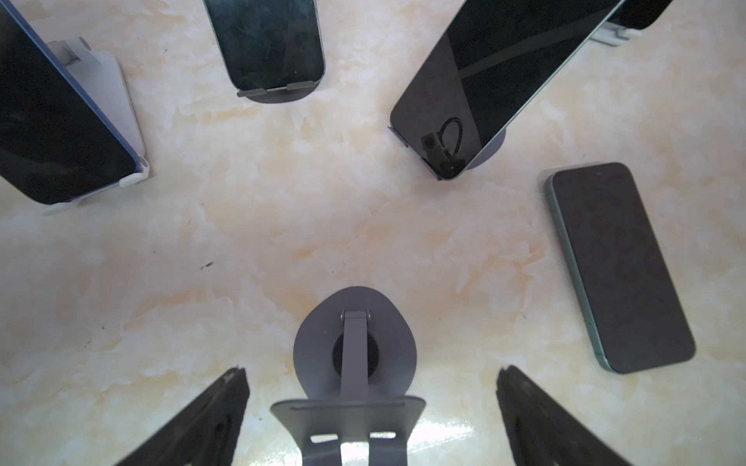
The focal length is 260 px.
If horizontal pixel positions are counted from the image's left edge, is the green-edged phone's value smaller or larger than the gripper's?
larger
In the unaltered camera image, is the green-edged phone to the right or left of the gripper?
right
